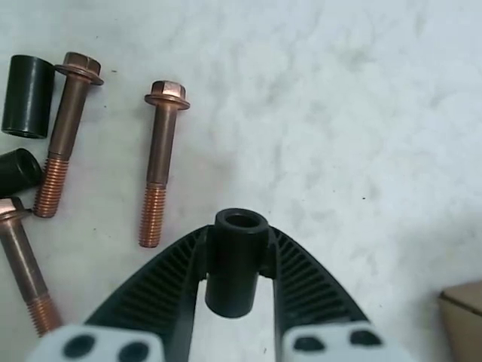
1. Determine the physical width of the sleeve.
0.020 metres.
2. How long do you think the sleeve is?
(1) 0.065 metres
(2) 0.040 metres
(2)
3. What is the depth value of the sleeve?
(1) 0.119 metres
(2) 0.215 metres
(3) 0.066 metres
(1)
